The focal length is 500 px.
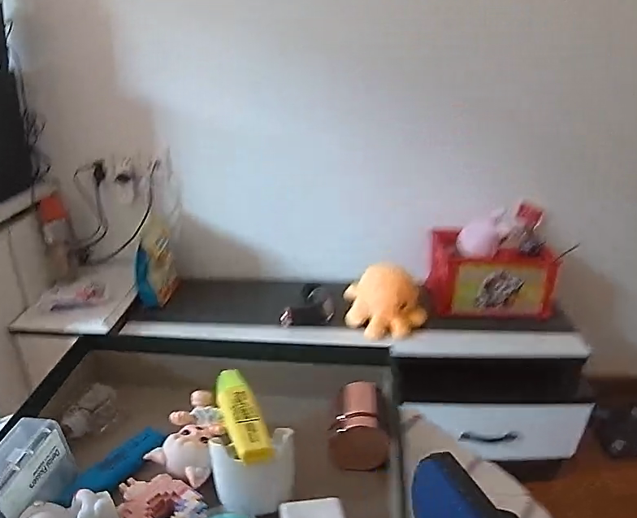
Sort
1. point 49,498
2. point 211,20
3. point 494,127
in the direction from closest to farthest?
point 49,498 → point 211,20 → point 494,127

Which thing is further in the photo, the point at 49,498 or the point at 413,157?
the point at 413,157

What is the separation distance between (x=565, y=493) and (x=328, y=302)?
862 millimetres

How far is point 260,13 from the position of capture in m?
1.20

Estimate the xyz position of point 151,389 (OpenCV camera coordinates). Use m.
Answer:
(-0.150, 0.119, 0.425)

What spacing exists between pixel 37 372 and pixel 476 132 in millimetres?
1351

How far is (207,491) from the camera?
0.30m

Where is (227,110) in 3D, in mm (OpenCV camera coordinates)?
(-227, -401, 1289)

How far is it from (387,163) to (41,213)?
96.7cm

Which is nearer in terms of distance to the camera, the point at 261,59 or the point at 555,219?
the point at 261,59

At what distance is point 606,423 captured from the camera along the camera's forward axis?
1412 millimetres

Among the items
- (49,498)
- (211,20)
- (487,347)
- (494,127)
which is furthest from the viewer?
(494,127)

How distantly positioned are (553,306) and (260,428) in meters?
1.22

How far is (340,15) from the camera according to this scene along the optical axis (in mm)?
1204

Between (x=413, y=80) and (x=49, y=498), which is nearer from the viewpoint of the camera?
(x=49, y=498)

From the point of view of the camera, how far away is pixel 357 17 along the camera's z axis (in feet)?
3.95

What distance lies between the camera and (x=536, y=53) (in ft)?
4.01

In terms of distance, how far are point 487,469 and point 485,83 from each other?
1.16 m

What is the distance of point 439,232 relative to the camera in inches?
53.85

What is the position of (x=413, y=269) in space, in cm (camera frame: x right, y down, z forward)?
(27.8, 2.6, 143.8)

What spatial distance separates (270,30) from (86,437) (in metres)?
1.14

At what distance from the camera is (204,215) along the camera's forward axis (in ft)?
4.56

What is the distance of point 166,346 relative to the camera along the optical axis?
0.42 metres
